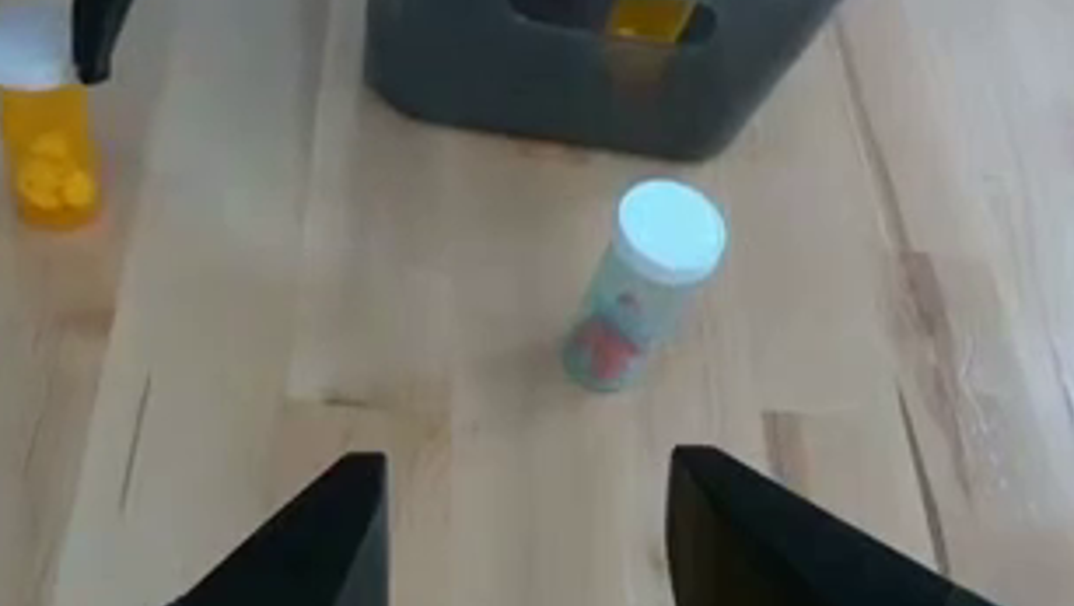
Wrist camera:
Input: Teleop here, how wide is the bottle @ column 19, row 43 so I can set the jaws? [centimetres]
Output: 2.0cm.
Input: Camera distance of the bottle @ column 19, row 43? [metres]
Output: 0.257m.
